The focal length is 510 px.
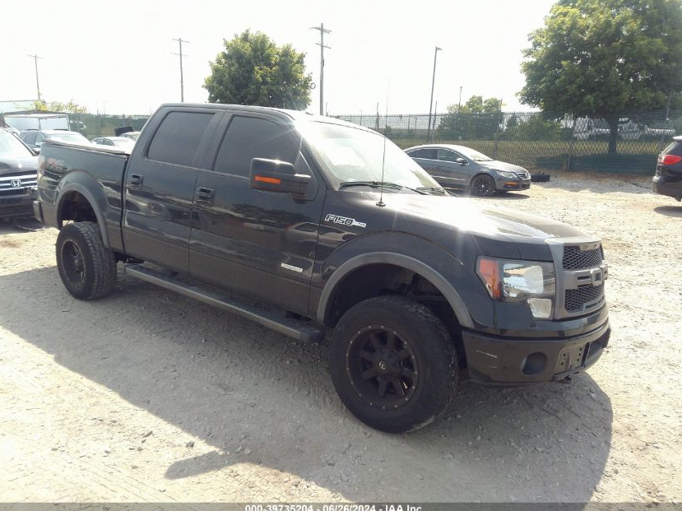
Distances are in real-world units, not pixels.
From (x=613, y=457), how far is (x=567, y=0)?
3431 cm

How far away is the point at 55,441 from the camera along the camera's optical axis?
9.44ft

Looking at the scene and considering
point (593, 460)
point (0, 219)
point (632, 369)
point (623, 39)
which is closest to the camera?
point (593, 460)

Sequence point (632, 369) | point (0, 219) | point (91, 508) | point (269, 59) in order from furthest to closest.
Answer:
1. point (269, 59)
2. point (0, 219)
3. point (632, 369)
4. point (91, 508)

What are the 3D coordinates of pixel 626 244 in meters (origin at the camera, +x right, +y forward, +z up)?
(4.55, 8.09, 0.17)

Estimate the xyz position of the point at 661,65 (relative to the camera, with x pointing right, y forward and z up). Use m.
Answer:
(12.33, 19.56, 7.32)

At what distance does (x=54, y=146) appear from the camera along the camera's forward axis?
5343 mm

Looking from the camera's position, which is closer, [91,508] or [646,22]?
[91,508]

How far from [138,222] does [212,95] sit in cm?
3249

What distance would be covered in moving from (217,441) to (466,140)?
22.1 metres

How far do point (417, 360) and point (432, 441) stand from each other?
0.59m

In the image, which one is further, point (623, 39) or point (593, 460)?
point (623, 39)

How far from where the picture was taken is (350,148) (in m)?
3.89

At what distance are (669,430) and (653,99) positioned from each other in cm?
2019

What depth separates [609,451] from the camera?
303 cm

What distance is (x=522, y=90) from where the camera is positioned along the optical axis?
74.2 ft

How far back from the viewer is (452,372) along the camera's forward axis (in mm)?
2793

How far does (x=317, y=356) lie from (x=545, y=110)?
2013 cm

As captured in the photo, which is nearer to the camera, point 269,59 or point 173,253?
point 173,253

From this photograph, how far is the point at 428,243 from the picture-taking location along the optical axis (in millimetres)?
2907

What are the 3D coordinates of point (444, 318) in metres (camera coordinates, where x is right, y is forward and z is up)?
(0.66, 3.20, -0.40)

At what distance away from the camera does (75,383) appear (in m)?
3.52

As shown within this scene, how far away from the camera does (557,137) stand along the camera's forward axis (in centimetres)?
2043
